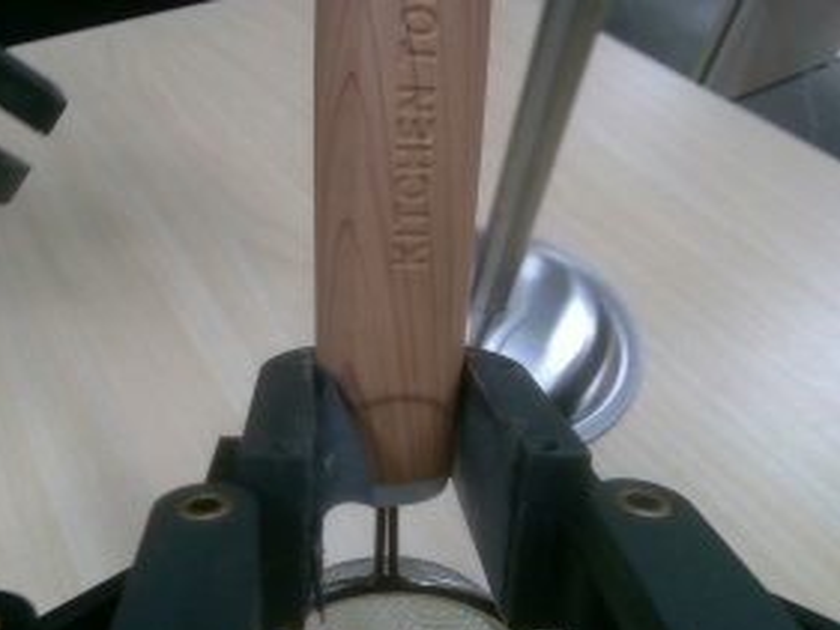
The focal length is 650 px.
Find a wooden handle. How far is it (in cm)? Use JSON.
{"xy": [402, 192], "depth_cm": 8.8}
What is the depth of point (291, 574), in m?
0.08
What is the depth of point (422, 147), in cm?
8.6
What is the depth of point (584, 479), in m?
0.07
